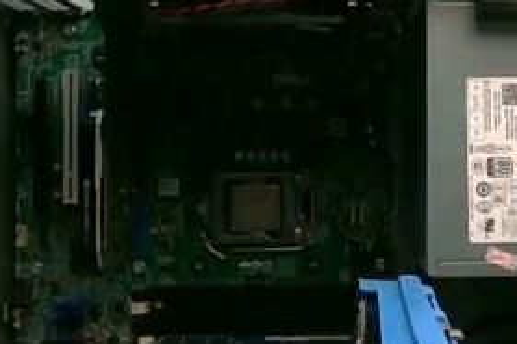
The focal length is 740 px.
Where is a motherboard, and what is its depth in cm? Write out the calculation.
Location: (206, 158)
Endpoints: (15, 202), (393, 195)
Span in the image = sqrt((393 - 15)^2 + (202 - 195)^2) = 378 px
True span ≈ 24.5 cm
Depth = focal length * true span / span in the image = 740 * 24.5 / 378 = 48.0 cm
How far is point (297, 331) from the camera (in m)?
0.466
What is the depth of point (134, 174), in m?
0.456
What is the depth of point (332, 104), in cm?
48.1
